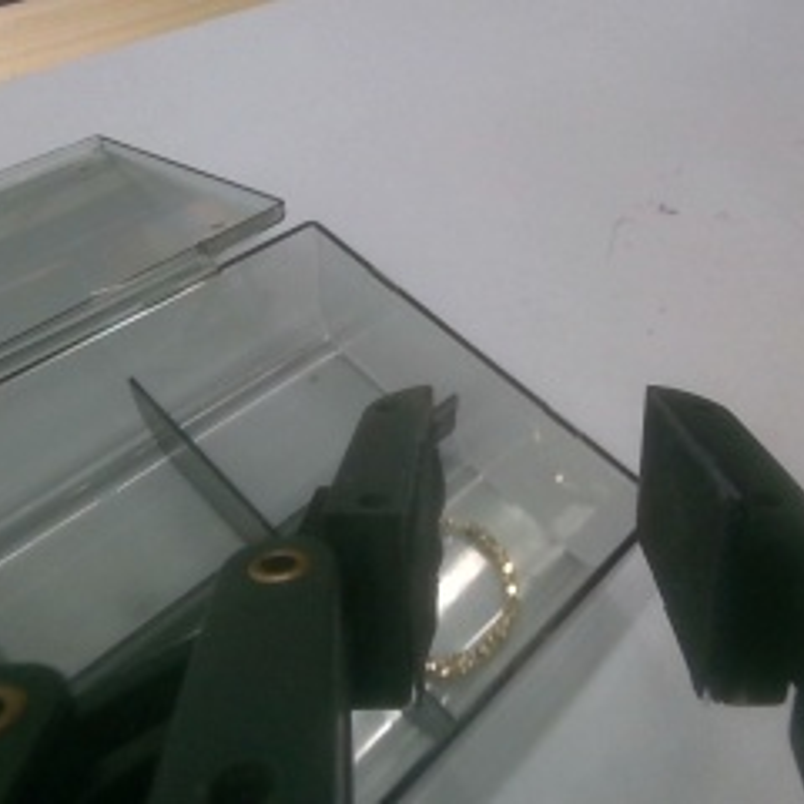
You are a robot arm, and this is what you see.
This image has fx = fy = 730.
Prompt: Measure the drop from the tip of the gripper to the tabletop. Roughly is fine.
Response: 8 centimetres.

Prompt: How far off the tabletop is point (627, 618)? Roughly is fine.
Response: 0 centimetres.

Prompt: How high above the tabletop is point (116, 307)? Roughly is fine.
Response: 4 centimetres.

